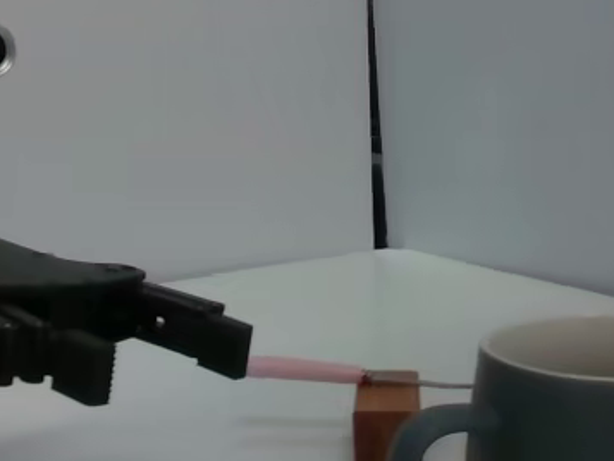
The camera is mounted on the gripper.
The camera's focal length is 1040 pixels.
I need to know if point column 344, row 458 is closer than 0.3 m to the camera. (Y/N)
N
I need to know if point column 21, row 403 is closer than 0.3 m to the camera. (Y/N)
N
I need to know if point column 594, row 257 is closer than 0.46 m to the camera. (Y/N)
N
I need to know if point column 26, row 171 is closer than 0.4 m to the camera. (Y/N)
N
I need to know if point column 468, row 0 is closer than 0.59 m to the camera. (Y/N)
N
